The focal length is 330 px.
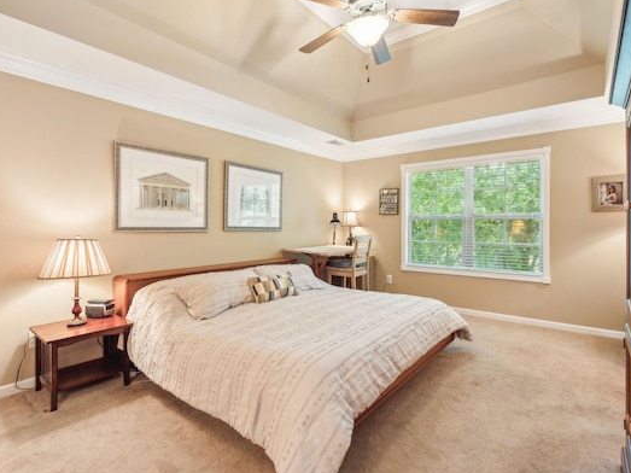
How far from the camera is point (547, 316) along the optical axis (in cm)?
377

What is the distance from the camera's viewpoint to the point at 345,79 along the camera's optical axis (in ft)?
13.2

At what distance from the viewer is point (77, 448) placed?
196 centimetres

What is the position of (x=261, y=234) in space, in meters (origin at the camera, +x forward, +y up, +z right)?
(4.36, 0.03, -0.68)

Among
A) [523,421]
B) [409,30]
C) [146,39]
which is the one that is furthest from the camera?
[409,30]

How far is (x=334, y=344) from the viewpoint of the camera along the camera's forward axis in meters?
1.95

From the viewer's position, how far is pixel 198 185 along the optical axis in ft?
12.0

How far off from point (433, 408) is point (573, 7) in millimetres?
3258

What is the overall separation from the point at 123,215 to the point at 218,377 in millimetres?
1936

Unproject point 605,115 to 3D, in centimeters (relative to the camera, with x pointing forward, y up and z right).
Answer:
(331, 130, 311)

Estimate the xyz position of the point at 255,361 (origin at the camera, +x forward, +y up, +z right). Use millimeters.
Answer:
(1841, -678, -320)

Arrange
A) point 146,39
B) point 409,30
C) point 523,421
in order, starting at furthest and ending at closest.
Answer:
point 409,30 → point 146,39 → point 523,421

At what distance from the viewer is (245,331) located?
7.32ft

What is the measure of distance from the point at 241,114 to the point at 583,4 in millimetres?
3179

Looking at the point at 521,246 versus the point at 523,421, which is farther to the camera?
the point at 521,246

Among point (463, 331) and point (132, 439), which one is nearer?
point (132, 439)

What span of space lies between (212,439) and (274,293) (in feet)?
4.36

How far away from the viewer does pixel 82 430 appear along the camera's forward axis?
83.8 inches

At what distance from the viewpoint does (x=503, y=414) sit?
209cm

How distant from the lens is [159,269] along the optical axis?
3.41m

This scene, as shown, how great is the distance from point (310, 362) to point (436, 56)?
343cm

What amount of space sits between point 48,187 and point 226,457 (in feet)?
7.86

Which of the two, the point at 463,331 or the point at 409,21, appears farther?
the point at 463,331
